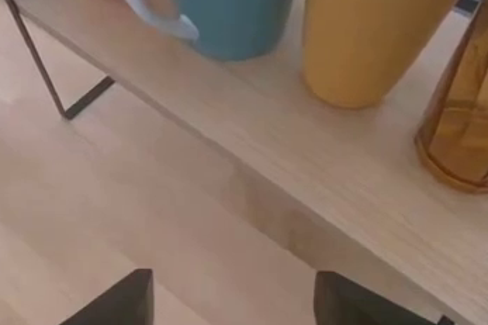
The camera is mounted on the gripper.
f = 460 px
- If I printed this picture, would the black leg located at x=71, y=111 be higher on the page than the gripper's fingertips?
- Yes.
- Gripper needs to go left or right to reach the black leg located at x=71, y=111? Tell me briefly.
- left
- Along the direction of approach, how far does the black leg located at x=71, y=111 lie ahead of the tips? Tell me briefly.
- Looks like 38.0 centimetres.
